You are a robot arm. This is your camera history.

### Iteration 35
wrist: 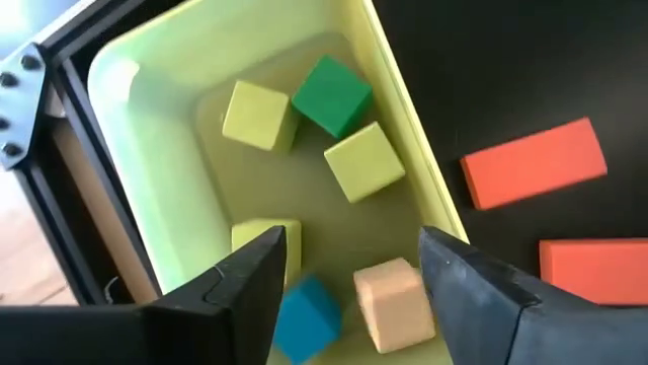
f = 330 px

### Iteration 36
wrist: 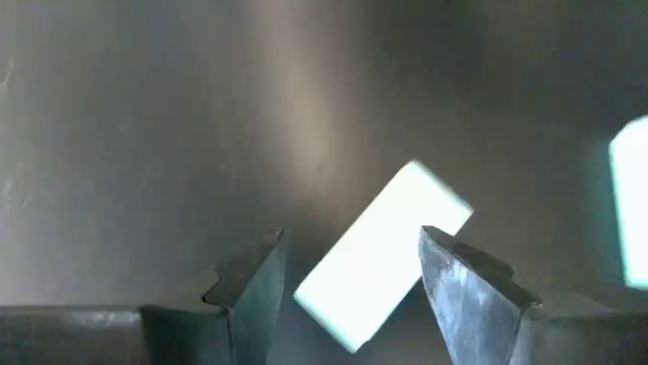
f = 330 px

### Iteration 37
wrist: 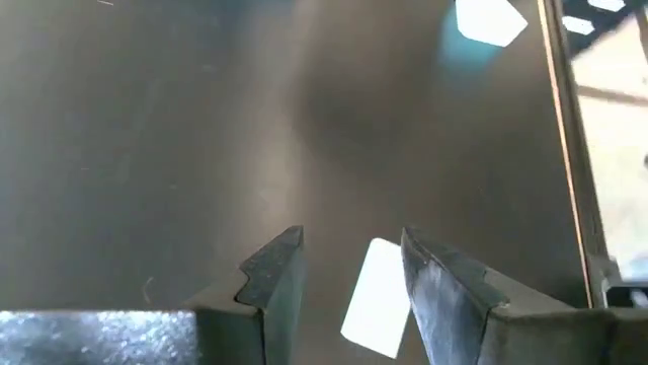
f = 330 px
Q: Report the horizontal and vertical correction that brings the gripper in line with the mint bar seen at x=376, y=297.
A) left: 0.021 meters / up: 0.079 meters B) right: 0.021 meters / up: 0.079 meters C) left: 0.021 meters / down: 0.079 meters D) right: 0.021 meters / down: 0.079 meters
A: D) right: 0.021 meters / down: 0.079 meters
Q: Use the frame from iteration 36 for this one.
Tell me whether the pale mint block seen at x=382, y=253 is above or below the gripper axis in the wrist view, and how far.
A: down: 0.011 meters
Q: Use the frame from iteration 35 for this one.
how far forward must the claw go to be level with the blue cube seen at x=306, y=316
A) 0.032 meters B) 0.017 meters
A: A) 0.032 meters
